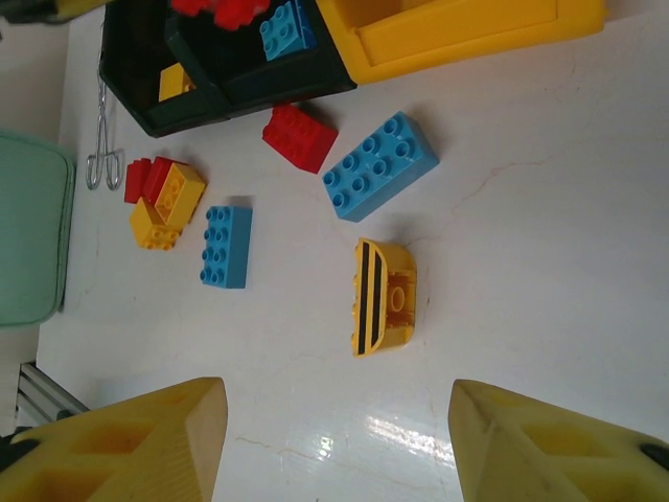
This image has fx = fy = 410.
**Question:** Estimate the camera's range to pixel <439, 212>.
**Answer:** The distance between the lens and pixel <439, 212> is 22.5 centimetres.

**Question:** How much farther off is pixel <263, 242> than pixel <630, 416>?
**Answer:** The extra depth of pixel <263, 242> over pixel <630, 416> is 15.1 centimetres.

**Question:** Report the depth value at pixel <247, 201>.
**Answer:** The distance between the lens and pixel <247, 201> is 33.3 centimetres.

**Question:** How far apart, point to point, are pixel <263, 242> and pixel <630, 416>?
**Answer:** From pixel <263, 242> to pixel <630, 416> it is 24.2 centimetres.

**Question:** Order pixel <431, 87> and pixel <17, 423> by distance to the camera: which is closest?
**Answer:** In the depth comparison of pixel <431, 87> and pixel <17, 423>, the closer one is pixel <431, 87>.

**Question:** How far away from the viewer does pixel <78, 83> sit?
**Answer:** The picture puts pixel <78, 83> at a depth of 61.0 centimetres.

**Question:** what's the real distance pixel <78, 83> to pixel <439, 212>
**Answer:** distance from pixel <78, 83> to pixel <439, 212> is roughly 62.8 centimetres

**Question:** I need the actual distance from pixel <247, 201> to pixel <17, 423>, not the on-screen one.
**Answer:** Pixel <17, 423> lies at a distance from pixel <247, 201> of about 66.4 centimetres.

